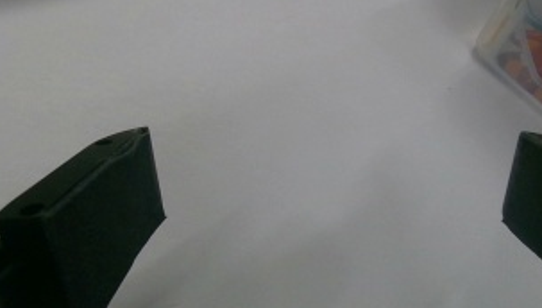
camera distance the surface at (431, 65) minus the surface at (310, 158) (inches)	1.5
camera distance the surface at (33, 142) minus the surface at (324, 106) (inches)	-0.9
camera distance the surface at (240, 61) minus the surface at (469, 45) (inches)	-1.1
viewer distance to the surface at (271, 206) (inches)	5.3
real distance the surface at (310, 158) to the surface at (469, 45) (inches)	4.8
